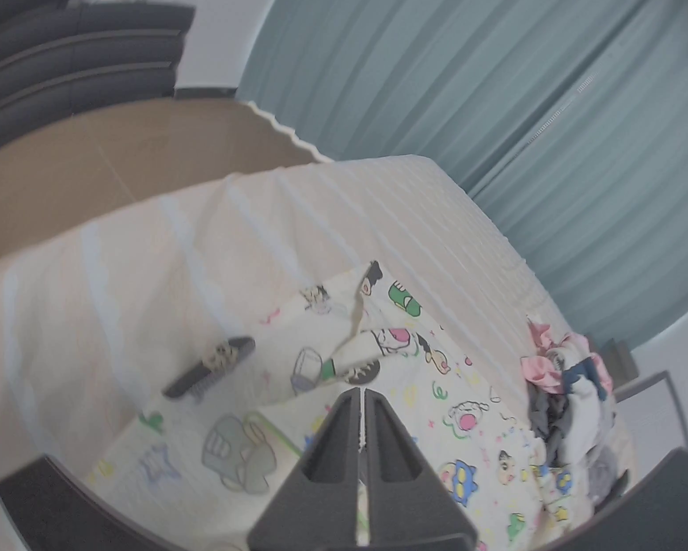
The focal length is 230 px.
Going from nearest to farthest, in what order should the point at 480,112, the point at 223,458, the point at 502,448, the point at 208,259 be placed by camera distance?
the point at 223,458 → the point at 208,259 → the point at 502,448 → the point at 480,112

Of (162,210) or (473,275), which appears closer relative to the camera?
(162,210)

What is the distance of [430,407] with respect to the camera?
0.185m

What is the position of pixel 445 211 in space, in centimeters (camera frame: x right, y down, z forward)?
(27.0, -17.2, 56.4)

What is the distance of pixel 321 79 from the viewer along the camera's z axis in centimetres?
104.9

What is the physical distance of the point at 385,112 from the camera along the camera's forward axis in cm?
102.1

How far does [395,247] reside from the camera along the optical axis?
0.324m

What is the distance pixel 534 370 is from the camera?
1.025ft

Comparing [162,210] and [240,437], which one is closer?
[240,437]

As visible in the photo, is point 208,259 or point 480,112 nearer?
point 208,259

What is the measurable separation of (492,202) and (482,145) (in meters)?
0.288

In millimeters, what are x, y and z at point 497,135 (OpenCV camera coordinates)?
(699, -649, 814)

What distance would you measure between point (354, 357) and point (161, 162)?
1055 mm

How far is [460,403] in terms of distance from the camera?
0.206 m

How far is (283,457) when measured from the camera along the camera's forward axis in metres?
0.120

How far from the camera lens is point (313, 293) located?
0.207 m

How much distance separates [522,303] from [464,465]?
1.656 feet

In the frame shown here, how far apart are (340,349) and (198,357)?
0.101 metres

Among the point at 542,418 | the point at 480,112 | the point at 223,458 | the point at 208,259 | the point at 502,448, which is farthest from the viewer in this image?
the point at 480,112

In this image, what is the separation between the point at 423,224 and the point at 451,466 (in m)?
0.390

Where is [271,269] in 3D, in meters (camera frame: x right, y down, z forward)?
(-0.065, -0.005, 0.200)

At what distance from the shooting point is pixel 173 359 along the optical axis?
0.120 metres

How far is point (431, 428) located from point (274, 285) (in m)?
0.191
